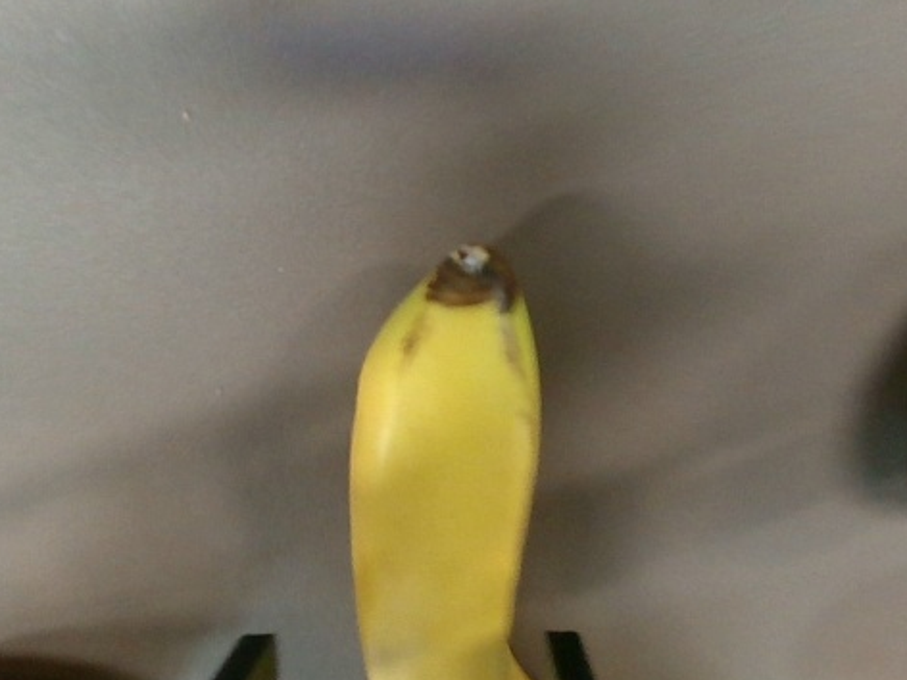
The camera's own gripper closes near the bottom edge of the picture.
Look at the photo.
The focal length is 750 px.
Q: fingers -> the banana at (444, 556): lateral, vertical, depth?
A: Right 0.8cm; up 3.3cm; back 2.2cm
